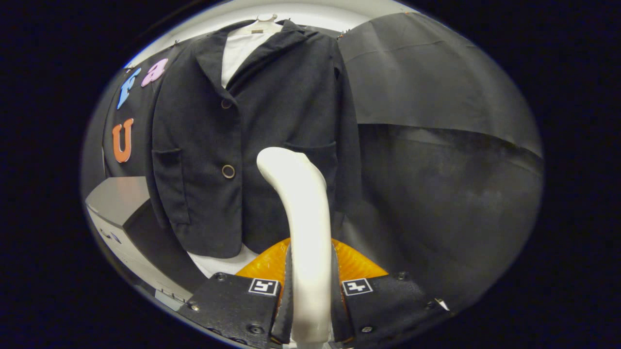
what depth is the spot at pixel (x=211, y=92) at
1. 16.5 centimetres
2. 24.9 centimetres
1.
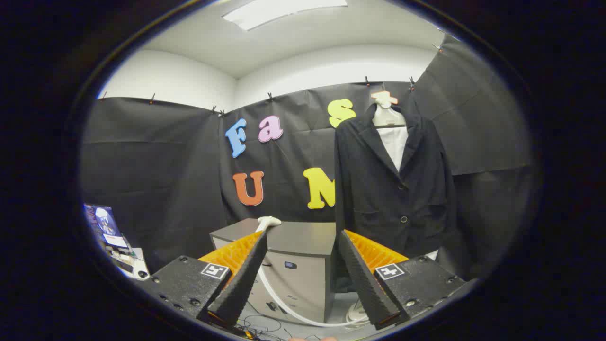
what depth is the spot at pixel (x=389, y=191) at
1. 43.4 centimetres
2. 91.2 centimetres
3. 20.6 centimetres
1.
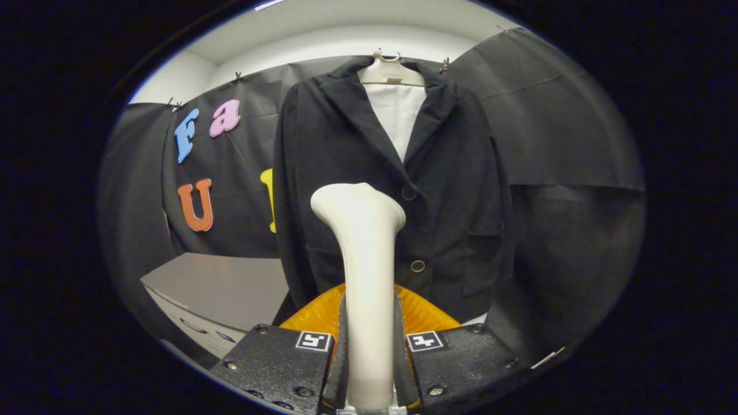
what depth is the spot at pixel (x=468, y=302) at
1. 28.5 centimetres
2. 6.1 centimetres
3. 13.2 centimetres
1.
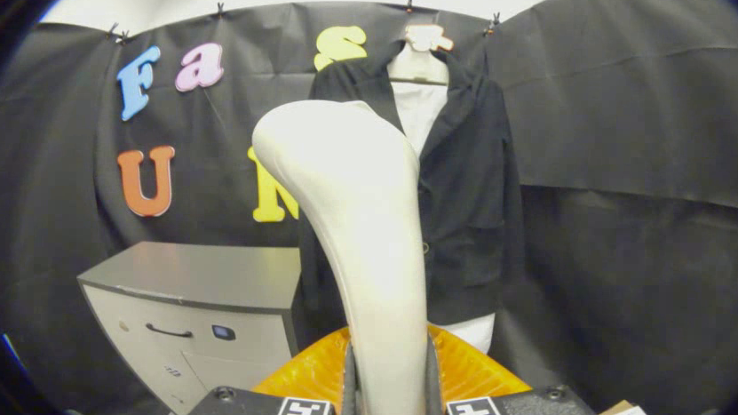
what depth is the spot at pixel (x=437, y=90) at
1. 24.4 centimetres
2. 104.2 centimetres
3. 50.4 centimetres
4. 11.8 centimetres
3.
